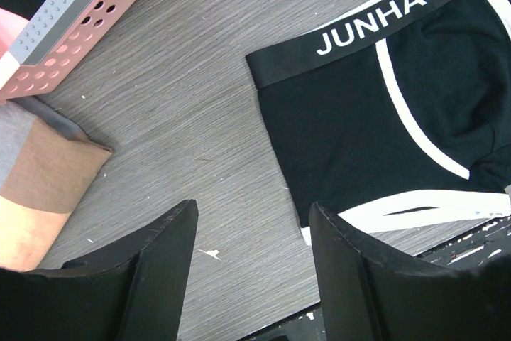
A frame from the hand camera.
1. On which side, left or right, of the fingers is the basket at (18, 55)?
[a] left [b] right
[a] left
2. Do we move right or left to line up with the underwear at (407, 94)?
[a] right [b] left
[a] right
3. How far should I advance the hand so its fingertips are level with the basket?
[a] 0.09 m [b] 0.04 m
[a] 0.09 m
